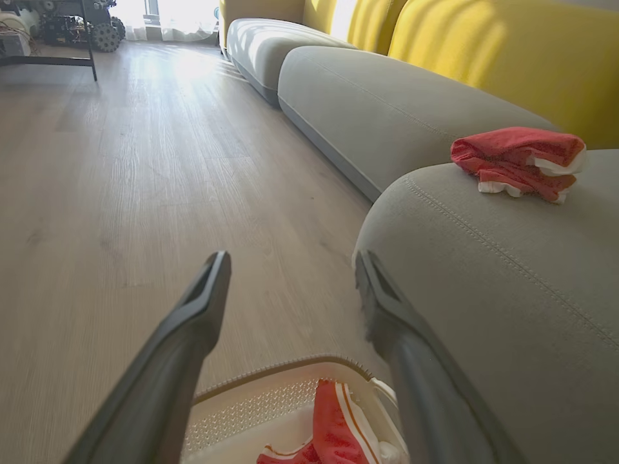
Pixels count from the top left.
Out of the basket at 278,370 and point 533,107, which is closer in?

the basket at 278,370

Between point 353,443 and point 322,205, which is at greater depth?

point 322,205

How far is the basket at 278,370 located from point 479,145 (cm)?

approximately 44.8 centimetres

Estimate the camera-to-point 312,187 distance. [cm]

approximately 114.3 centimetres

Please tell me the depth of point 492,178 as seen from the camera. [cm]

approximately 46.3 centimetres

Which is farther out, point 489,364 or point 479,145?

point 479,145

